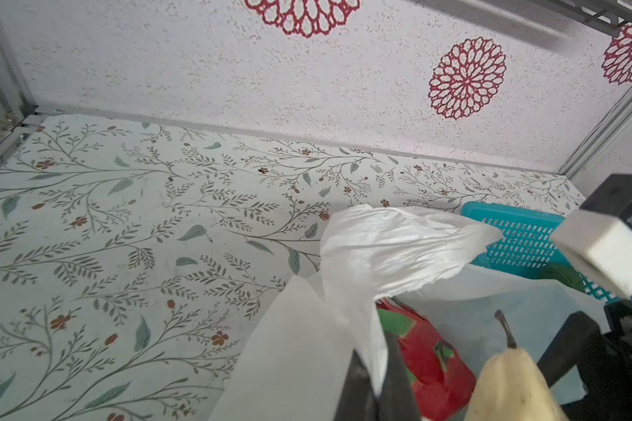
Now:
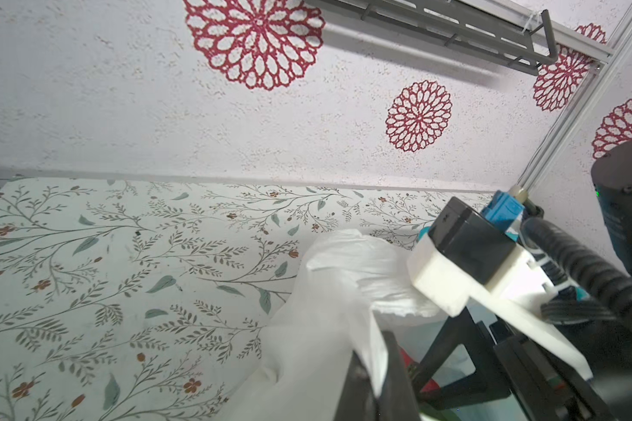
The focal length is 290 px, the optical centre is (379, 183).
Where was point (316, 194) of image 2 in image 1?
[349, 156]
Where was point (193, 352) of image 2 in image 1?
[221, 305]
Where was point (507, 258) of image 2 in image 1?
moved
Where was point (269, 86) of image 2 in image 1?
[307, 33]
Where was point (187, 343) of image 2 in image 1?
[215, 295]
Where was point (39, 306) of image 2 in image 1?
[76, 242]
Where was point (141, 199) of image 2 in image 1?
[174, 145]
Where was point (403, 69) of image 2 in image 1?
[456, 22]
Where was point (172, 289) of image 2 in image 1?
[202, 239]
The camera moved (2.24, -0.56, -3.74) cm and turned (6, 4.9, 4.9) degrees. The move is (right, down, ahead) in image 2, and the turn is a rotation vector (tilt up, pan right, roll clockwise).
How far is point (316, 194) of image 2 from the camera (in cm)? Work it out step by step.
Match in image 1: (349, 156)
Lens distortion: small
With the camera's turn undone = (349, 156) rotated by (-6, -4.9, -4.9) degrees = (323, 190)
Shift in x = 323 - 316 = 7 px, too small to triangulate
Depth by eye ~ 61.1 cm
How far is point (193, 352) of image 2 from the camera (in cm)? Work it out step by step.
Match in image 1: (221, 305)
Lens distortion: small, but non-square pixels can throw off triangulation
Depth by eye ~ 32.9 cm
